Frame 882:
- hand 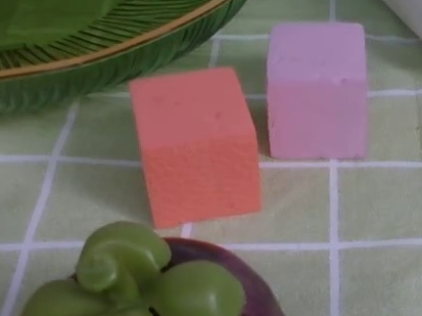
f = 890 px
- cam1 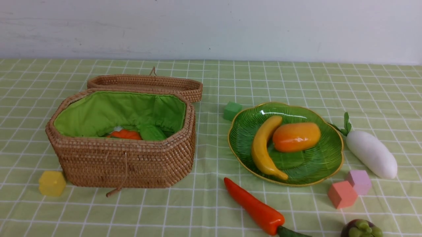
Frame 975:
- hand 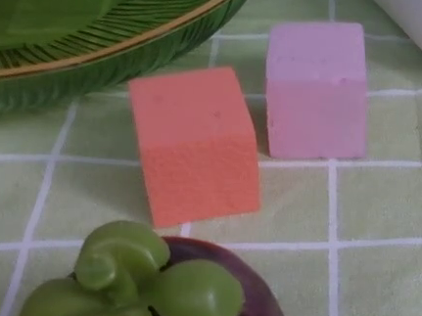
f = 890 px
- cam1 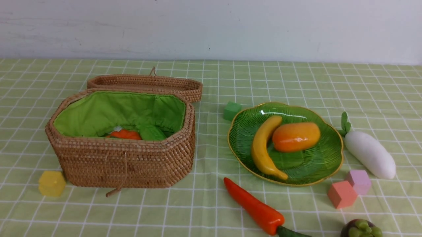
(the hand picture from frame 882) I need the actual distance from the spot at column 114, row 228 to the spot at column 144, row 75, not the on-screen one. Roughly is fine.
13 cm
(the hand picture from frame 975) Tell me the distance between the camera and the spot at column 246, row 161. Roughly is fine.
28 cm
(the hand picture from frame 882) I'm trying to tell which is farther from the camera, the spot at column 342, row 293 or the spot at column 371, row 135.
The spot at column 371, row 135
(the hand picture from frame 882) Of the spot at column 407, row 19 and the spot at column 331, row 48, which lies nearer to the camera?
The spot at column 331, row 48
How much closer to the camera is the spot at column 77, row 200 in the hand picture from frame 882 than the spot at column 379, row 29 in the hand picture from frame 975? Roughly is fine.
6 cm
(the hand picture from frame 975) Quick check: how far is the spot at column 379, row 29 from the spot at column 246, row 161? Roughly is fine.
12 cm
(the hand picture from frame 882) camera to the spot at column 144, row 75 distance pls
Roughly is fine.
34 cm
